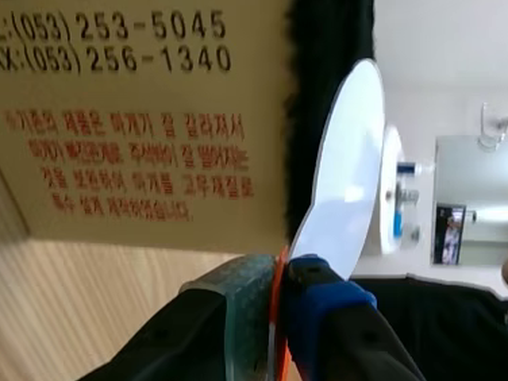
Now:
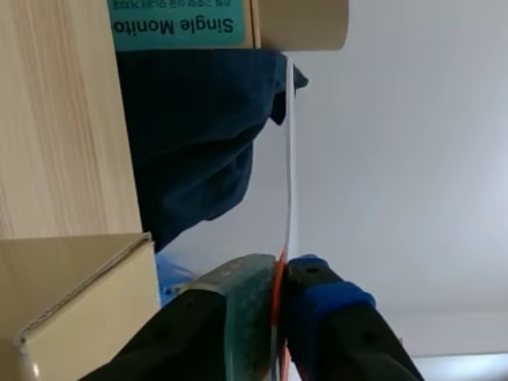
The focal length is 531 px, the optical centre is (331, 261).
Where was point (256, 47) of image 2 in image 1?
out of view
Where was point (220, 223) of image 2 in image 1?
out of view
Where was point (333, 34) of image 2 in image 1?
out of view
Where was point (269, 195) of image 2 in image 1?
out of view
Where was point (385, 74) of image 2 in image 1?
out of view
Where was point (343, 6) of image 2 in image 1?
out of view
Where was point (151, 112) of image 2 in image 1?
out of view
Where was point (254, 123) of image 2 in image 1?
out of view
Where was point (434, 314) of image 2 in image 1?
out of view
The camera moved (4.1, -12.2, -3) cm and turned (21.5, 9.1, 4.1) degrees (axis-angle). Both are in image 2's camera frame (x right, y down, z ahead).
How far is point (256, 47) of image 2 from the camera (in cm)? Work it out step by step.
Match in image 1: out of view, so can't triangulate
Depth by eye: about 51.7 cm
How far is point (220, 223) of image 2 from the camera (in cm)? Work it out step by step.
Match in image 1: out of view, so can't triangulate
Depth by eye: about 173.6 cm
